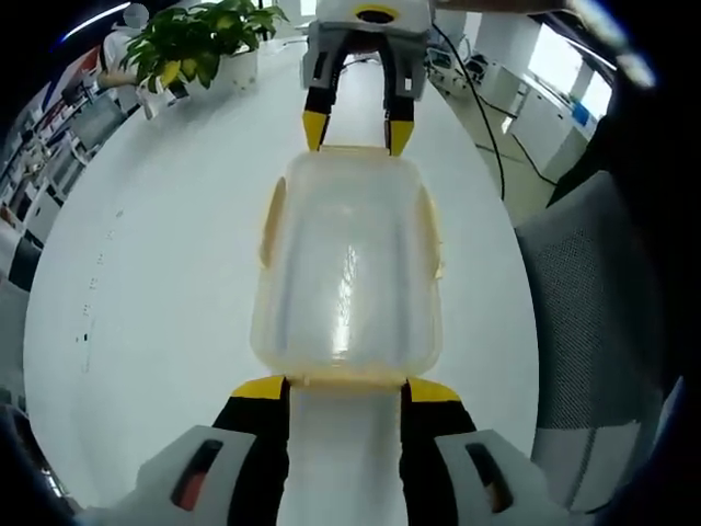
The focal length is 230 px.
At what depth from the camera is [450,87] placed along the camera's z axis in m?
2.408

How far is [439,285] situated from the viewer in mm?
209

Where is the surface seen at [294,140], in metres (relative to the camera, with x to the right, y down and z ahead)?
(-0.078, -0.188, 0.294)

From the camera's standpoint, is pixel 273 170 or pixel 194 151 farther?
pixel 194 151

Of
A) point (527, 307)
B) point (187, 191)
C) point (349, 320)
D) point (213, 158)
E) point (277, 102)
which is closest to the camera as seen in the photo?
point (349, 320)

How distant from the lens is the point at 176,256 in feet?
0.691

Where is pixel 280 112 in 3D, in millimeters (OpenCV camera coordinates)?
(-121, -285, 336)

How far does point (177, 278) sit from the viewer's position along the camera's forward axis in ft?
0.656

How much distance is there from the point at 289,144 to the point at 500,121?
3.288 meters

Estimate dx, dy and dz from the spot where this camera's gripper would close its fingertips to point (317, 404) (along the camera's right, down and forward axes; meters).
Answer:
(-0.022, 0.056, 0.038)

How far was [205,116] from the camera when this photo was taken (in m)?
0.350

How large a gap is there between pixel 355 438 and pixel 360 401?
0.034m

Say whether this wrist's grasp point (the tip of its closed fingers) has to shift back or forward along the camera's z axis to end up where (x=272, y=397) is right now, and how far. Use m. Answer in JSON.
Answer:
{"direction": "back", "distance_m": 0.039}

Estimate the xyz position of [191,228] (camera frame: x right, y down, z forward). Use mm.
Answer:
(-185, -50, 226)

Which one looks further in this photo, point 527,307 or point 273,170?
point 273,170

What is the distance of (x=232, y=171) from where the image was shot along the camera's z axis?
266 millimetres

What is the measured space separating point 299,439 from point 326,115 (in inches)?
10.43

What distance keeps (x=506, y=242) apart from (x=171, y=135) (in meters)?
0.642

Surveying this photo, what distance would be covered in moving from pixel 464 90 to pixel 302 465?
419.6cm

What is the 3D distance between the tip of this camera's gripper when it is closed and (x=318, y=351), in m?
0.028

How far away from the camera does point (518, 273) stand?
220 mm

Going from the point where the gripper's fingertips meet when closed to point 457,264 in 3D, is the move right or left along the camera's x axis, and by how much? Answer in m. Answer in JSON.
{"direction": "right", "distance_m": 0.115}

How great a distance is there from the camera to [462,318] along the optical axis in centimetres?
19.7

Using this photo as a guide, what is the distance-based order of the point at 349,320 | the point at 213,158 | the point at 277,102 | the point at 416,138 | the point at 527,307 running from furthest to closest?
the point at 277,102 > the point at 416,138 > the point at 213,158 > the point at 527,307 > the point at 349,320

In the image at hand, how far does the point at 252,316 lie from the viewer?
188 millimetres

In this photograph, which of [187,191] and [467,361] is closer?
[467,361]

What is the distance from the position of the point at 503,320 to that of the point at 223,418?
245 mm
